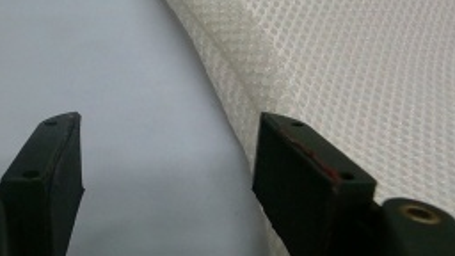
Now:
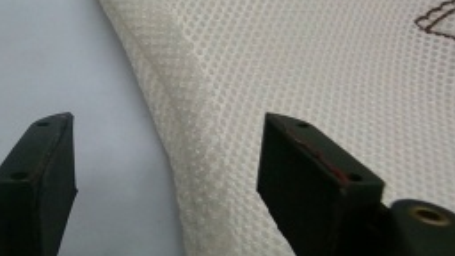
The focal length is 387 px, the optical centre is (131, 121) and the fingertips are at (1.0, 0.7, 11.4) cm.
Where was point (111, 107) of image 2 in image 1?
[178, 97]
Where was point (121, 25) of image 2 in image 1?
[187, 14]
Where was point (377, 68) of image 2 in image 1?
out of view
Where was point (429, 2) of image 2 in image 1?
out of view
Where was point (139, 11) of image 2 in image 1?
out of view
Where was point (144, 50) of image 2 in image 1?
[213, 37]
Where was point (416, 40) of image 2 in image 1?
out of view
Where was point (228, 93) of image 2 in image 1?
[303, 81]
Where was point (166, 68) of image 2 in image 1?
[238, 54]
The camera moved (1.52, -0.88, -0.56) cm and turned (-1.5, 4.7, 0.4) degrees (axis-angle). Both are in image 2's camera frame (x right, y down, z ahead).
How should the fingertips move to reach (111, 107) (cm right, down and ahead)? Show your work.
In image 1: (178, 97)
Lens distortion: small
Corrected for the turn = (178, 97) rotated by (1.5, -4.7, -0.4) degrees = (146, 87)
Parallax in x = 146 - 111 = 35 px
Pixels from centre = 146 - 131 = 15 px
Depth = (focal length × move right - pixels from centre × move ahead) / parallax = (387 × 1.52 - 15 × (-0.56)) / 35 = (588.24 - (-8.4)) / 35 = 596.64 / 35 = 17.0 cm
Right of the camera = (x - centre x) × depth / focal length = (111 - 131) × 17.0 / 387 = -0.9 cm
Down from the camera = (y - centre y) × depth / focal length = (107 - 121) × 17.0 / 387 = -0.6 cm
From the fingertips = (right, down, depth) - fingertips = (-0.9, -0.6, 17.0) - (1.0, 0.7, 11.4) = (-1.9, -1.3, 5.6) cm
Between the fingers? no
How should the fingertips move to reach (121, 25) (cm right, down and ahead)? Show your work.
In image 1: (187, 14)
Lens distortion: small
Corrected for the turn = (187, 14) rotated by (1.5, -4.7, -0.4) degrees = (154, 4)
Parallax in x = 154 - 121 = 33 px
Pixels from centre = 154 - 131 = 23 px
Depth = (focal length × move right - pixels from centre × move ahead) / parallax = (387 × 1.52 - 23 × (-0.56)) / 33 = (588.24 - (-12.88)) / 33 = 601.12 / 33 = 18.2 cm
Right of the camera = (x - centre x) × depth / focal length = (121 - 131) × 18.2 / 387 = -0.5 cm
Down from the camera = (y - centre y) × depth / focal length = (25 - 121) × 18.2 / 387 = -4.5 cm
From the fingertips = (right, down, depth) - fingertips = (-0.5, -4.5, 18.2) - (1.0, 0.7, 11.4) = (-1.5, -5.2, 6.8) cm
Between the fingers? no
